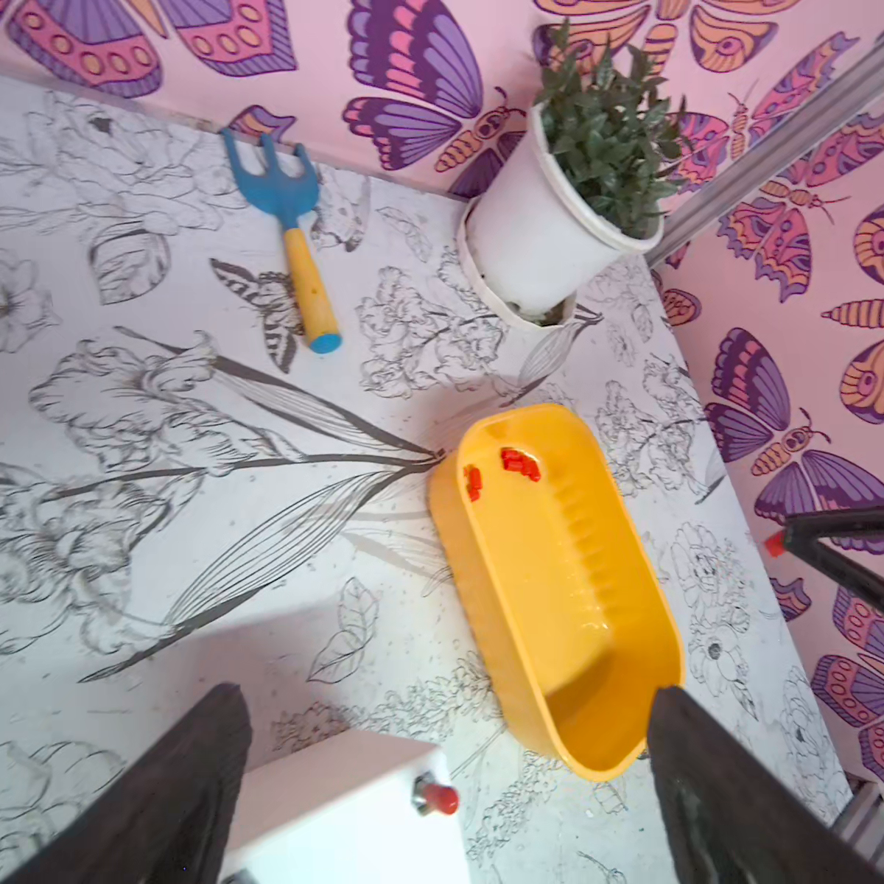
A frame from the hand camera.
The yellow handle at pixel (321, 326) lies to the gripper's left.
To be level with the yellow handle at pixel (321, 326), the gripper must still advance 30.8 cm.
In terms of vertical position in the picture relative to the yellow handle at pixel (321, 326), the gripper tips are further down.
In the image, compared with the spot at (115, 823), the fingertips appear higher.
